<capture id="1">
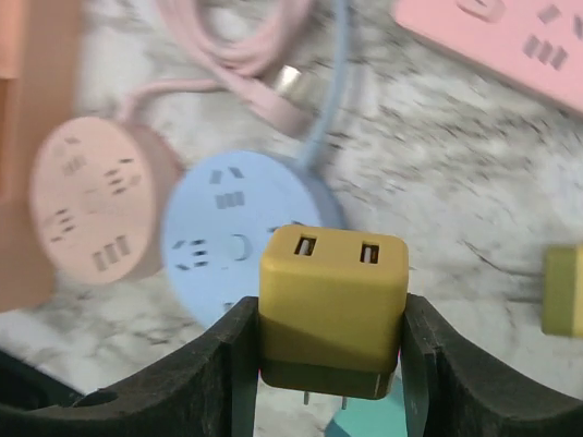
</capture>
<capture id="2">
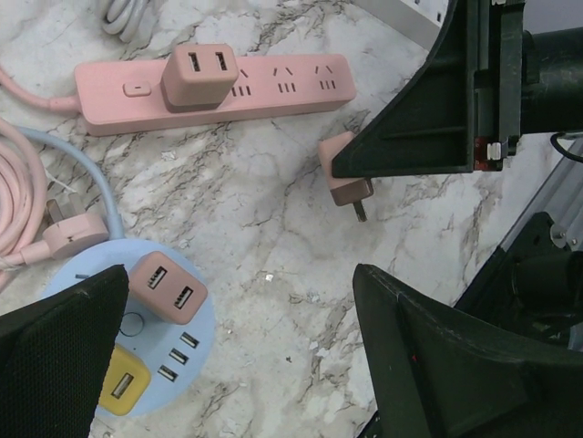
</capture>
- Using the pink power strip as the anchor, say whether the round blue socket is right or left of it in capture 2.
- Left.
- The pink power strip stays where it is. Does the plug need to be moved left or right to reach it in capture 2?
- Right.
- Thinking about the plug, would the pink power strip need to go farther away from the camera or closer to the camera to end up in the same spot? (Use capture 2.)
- Closer.
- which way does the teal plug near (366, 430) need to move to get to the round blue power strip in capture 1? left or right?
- Left.
